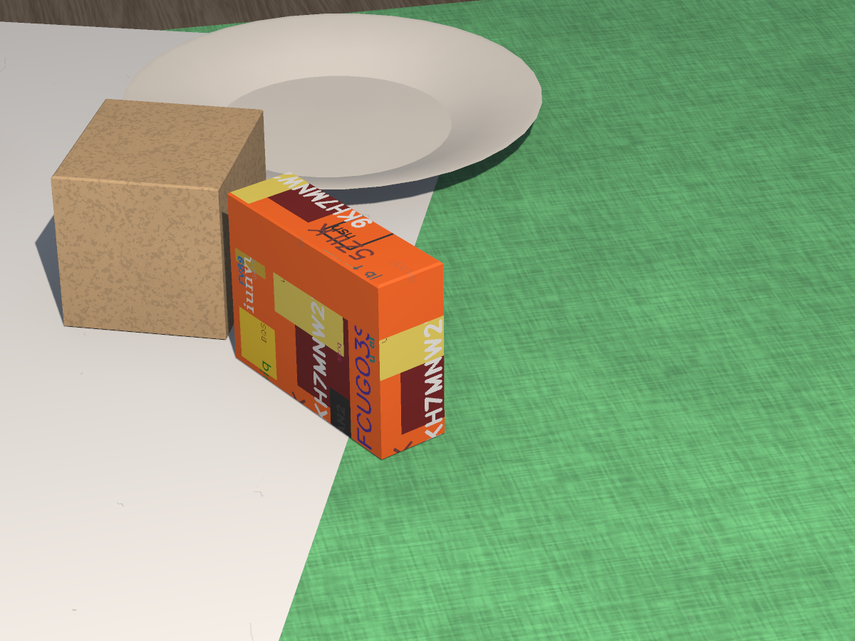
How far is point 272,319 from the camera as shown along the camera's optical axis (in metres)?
0.945

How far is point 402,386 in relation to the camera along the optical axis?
0.906m

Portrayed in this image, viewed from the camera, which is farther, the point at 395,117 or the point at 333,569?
the point at 395,117

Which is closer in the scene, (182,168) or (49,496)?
(49,496)

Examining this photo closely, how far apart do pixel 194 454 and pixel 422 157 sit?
0.806 feet

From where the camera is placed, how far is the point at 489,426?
934 millimetres

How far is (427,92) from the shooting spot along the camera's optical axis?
3.862 ft

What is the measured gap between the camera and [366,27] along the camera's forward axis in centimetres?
121.4

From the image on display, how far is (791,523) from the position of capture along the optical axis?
2.881ft

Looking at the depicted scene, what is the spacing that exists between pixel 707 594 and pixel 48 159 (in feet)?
1.371

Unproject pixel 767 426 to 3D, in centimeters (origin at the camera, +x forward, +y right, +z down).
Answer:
(93.2, 12.4, 3.9)

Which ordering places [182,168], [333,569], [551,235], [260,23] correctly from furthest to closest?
[260,23]
[551,235]
[182,168]
[333,569]

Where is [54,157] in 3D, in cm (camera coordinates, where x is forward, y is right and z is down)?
(113.2, -16.4, -7.2)

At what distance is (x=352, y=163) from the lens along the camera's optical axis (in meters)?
1.114

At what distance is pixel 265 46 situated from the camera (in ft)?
3.946

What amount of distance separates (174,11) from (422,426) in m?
2.540

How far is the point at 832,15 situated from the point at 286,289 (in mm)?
439

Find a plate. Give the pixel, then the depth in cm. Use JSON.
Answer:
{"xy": [355, 94], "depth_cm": 117.7}
